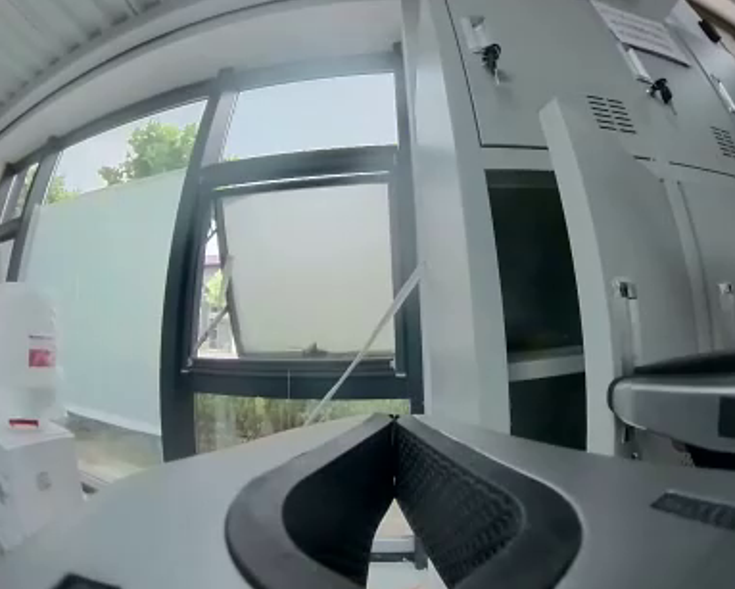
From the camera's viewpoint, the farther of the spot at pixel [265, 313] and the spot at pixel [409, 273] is the spot at pixel [265, 313].
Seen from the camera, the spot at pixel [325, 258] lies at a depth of 1.23 m.
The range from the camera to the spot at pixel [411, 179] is 1.02 m.
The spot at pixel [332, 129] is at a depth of 1.25 m.
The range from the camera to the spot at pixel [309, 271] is 1.24 m.
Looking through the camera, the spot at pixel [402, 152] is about 1.04 m away.
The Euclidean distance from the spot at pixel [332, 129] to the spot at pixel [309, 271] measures 0.69 m.
